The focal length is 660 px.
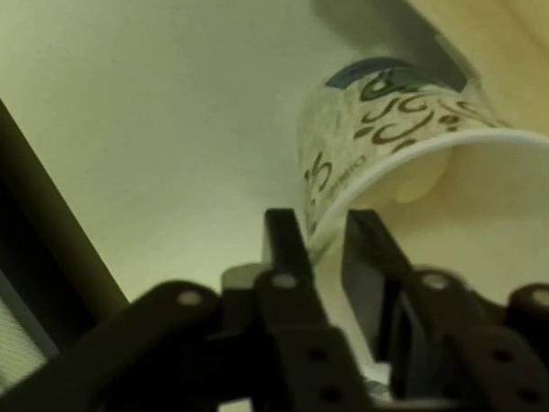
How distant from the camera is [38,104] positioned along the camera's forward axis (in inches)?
10.61

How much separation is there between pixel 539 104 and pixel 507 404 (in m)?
0.217

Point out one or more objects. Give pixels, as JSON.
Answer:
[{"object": "cup", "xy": [509, 207]}]

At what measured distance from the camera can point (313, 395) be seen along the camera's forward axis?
90mm

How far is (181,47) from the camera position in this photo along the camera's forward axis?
10.41 inches

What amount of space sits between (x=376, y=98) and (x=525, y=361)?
13.6cm

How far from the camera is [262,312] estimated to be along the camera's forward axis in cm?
11.7

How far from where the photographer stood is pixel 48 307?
2.293 feet

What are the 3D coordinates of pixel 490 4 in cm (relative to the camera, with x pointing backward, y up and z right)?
(-26.7, 7.9, 8.3)

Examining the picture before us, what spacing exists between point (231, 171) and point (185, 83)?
4.7 cm

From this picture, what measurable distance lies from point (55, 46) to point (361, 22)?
0.408 ft

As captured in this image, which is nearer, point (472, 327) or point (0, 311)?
point (472, 327)

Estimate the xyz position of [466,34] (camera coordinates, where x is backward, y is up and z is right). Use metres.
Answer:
(-0.255, 0.065, 0.071)

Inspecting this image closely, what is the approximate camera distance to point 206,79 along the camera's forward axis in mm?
273

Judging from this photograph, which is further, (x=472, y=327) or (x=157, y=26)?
(x=157, y=26)

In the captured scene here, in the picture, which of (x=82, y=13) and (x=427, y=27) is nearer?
(x=82, y=13)

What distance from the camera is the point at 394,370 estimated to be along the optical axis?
14.1 cm

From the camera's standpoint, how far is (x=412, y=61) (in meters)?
0.280
